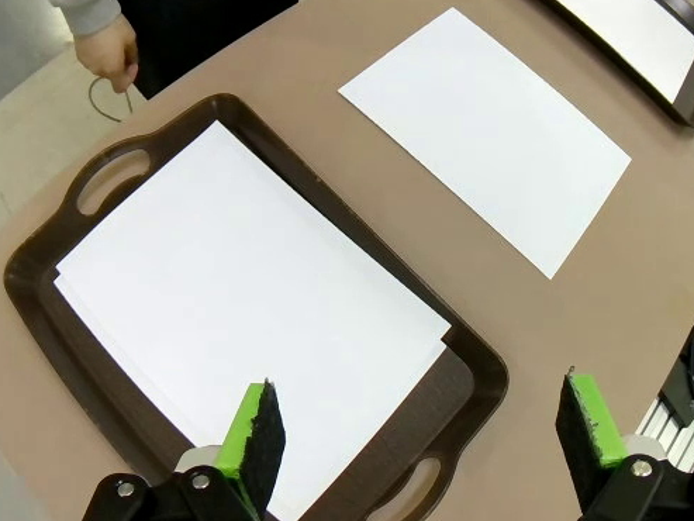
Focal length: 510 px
closer to camera: the tray at <453, 400> or the white sheet at <459, 102>?
Going with the tray.

real length of the white sheet at <459, 102>? [mm] Roughly is fine.
294 millimeters or so.

